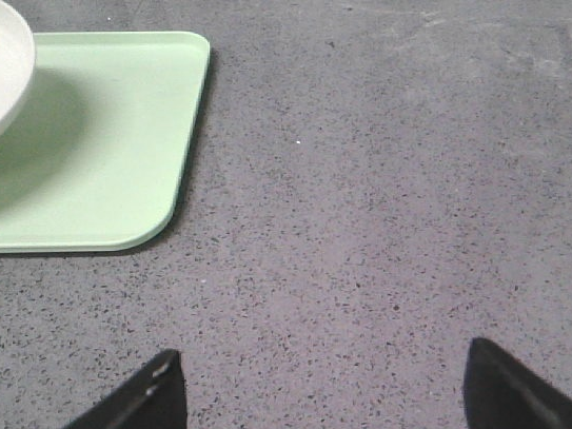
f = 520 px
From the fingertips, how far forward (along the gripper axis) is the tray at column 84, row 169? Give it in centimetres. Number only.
27.6
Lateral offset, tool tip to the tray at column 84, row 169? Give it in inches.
7.0 to the left
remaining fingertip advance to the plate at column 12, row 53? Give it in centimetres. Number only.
29.1
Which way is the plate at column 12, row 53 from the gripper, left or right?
left
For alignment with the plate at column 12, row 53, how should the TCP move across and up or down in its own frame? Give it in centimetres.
22.3 to the left / 6.5 up
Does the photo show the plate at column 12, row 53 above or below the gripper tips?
above
